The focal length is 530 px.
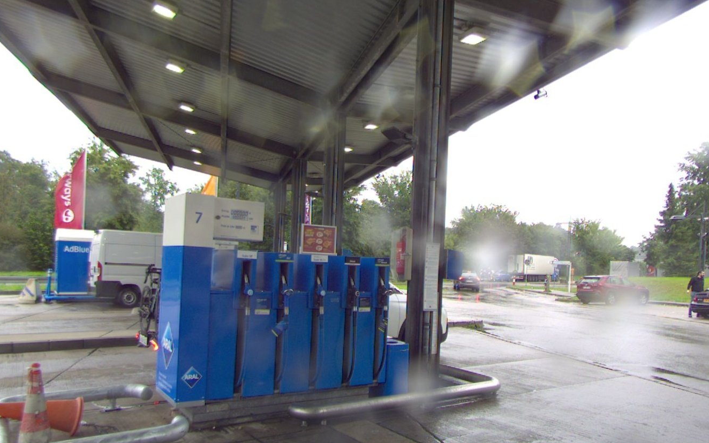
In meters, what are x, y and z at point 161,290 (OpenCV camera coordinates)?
(-1.72, 0.59, 4.61)

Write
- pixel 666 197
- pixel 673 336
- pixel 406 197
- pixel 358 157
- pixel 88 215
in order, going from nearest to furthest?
pixel 406 197, pixel 673 336, pixel 358 157, pixel 88 215, pixel 666 197

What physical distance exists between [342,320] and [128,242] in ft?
44.6

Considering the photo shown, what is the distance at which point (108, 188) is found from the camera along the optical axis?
132ft

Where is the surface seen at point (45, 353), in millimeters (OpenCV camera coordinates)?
(-4661, 1912, 7666)

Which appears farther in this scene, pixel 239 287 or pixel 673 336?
pixel 673 336

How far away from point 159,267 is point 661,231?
5129 cm

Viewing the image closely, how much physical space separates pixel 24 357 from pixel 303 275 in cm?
505

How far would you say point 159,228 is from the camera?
15.6ft

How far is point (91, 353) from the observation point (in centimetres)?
778

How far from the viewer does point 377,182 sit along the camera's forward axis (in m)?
64.5

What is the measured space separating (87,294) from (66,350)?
1150 centimetres

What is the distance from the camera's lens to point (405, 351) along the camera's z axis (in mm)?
6376

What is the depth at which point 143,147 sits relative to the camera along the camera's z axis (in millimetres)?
23104

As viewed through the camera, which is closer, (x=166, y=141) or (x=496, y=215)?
(x=166, y=141)

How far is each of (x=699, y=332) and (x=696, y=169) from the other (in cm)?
3876

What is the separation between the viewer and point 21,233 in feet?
124

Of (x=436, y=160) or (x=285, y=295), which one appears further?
(x=436, y=160)

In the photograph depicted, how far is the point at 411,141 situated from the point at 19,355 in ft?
20.9

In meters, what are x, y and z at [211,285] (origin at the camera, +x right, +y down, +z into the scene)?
(-1.35, 0.57, 4.87)

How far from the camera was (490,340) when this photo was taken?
1029cm

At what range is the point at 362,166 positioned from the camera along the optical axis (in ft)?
77.1

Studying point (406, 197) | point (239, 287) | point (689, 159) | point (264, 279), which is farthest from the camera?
point (689, 159)
